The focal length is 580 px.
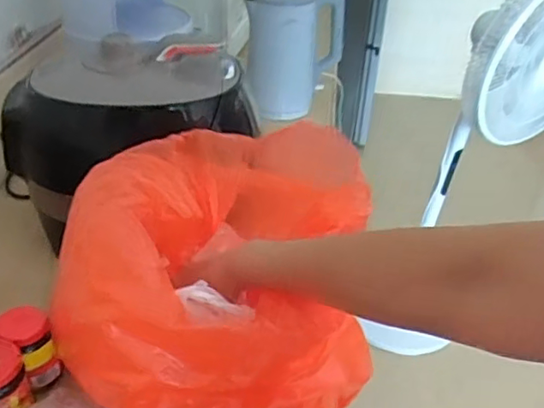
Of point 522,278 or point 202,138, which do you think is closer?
point 522,278

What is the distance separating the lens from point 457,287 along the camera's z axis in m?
0.385

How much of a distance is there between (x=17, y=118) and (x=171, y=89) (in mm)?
204

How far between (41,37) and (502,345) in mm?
1033

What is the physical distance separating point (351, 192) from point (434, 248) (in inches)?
8.98

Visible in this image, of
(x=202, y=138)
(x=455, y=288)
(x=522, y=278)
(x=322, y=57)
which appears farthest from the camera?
(x=322, y=57)

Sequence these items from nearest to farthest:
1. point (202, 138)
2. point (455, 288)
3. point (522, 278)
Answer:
point (522, 278) → point (455, 288) → point (202, 138)

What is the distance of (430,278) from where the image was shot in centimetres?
40.3

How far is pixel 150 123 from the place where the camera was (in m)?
0.756

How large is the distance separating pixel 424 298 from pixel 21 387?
0.424 meters

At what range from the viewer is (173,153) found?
60.3 cm

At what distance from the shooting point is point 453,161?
1626 mm

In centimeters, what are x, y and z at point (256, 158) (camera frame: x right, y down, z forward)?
(-1.8, -4.9, 66.4)

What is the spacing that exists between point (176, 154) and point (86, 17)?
0.573m

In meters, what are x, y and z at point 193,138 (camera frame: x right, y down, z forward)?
(-0.086, -0.068, 0.636)

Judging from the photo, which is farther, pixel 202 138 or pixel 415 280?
pixel 202 138

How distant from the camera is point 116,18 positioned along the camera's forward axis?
107.1cm

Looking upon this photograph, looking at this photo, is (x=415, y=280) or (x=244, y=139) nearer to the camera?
(x=415, y=280)

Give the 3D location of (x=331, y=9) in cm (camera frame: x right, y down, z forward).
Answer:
(12.0, -39.9, 128.3)

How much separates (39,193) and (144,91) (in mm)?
205

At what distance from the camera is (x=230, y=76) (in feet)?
2.664

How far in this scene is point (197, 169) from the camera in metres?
0.625

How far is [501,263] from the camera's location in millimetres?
359
